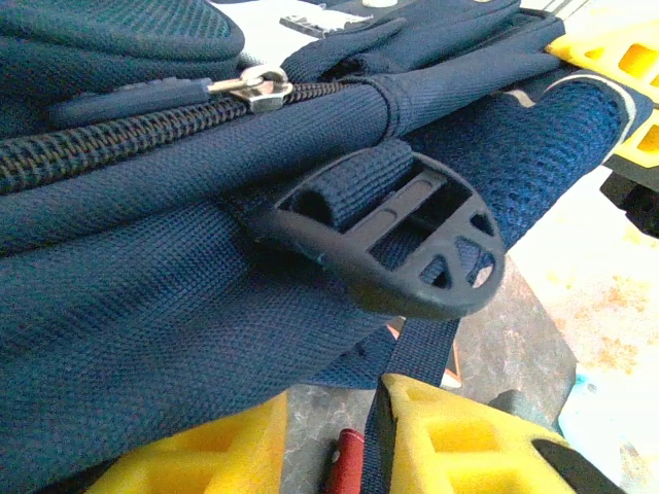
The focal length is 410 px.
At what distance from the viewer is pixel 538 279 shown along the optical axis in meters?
0.67

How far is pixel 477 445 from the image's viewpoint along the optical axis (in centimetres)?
6.9

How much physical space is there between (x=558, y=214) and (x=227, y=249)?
0.70 m

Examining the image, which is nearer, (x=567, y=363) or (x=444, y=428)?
(x=444, y=428)

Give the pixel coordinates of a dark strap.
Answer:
[417,355]

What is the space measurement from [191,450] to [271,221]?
0.128 feet

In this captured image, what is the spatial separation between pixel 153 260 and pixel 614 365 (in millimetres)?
729

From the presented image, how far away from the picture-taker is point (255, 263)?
0.07 metres

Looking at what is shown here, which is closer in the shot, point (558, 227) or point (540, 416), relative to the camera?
point (540, 416)

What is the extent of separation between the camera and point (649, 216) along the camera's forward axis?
195 mm

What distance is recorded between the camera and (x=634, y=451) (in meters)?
0.57

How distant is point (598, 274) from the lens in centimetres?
61.0

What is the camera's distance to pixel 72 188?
0.180ft

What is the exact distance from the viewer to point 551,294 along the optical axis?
65.5cm

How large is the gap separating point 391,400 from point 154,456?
0.04 metres

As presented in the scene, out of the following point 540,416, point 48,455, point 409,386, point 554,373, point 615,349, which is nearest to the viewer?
point 48,455

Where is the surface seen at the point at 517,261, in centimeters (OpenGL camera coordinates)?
(33.0, -2.4, -69.0)

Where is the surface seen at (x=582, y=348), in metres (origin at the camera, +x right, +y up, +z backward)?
(0.403, -0.157, -0.628)
